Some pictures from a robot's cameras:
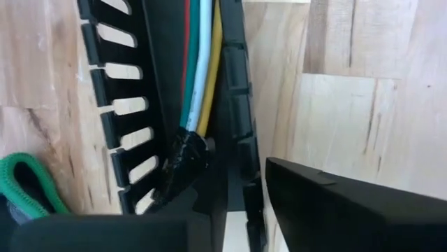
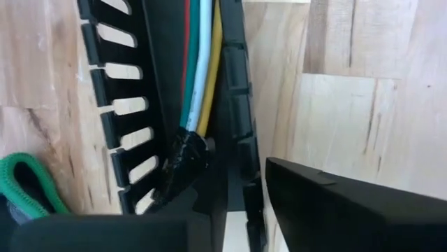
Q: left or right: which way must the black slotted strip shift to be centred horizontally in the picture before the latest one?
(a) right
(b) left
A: a
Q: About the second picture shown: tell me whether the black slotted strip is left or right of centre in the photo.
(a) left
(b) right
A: a
